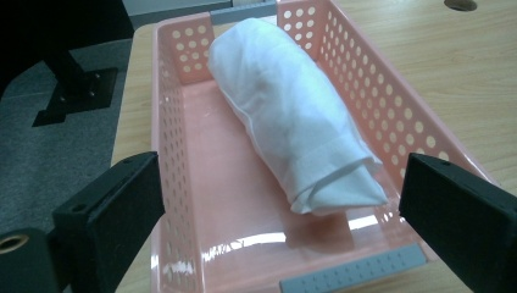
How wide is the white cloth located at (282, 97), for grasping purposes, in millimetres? 88 mm
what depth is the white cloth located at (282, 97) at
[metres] 0.22 m
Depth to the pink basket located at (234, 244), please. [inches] 9 in
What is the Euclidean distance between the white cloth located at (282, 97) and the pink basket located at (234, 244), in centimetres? 13 cm
